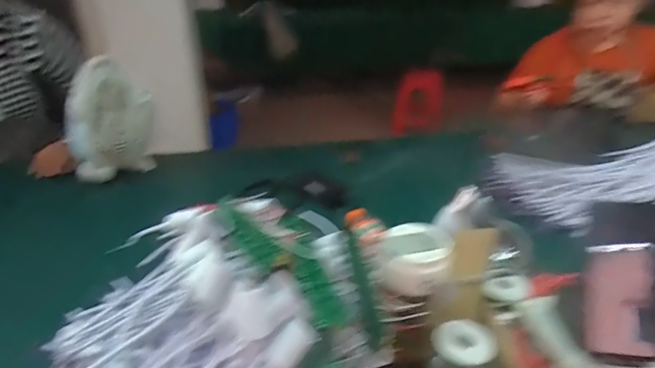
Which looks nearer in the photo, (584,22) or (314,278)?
(314,278)

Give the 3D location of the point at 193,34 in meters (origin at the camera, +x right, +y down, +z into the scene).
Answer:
(-0.755, -0.840, 2.283)

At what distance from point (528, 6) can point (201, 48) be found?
2001 mm

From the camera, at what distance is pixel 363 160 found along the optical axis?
3.470ft

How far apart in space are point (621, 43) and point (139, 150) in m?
1.57

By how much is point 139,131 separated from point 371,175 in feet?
1.90

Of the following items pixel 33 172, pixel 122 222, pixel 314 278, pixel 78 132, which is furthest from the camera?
pixel 122 222

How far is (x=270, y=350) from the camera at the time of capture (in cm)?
37.6

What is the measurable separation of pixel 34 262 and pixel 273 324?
932 millimetres

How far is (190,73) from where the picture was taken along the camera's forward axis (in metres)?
2.37

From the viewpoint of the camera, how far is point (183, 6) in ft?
6.89

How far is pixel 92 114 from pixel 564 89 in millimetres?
1527

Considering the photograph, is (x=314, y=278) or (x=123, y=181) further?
(x=123, y=181)

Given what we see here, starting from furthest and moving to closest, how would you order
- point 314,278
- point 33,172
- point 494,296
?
1. point 33,172
2. point 494,296
3. point 314,278

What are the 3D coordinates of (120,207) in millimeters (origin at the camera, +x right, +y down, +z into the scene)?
(-548, 64, 1077)

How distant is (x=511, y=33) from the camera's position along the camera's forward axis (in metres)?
2.57

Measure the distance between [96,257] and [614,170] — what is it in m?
1.34

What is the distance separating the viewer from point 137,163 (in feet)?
3.32

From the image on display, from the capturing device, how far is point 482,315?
543 mm

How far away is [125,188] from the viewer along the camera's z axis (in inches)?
41.45

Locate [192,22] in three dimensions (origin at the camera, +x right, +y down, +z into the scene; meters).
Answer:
(-0.758, -0.909, 2.279)

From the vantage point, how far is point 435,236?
0.49 meters

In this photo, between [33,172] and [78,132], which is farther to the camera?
[33,172]
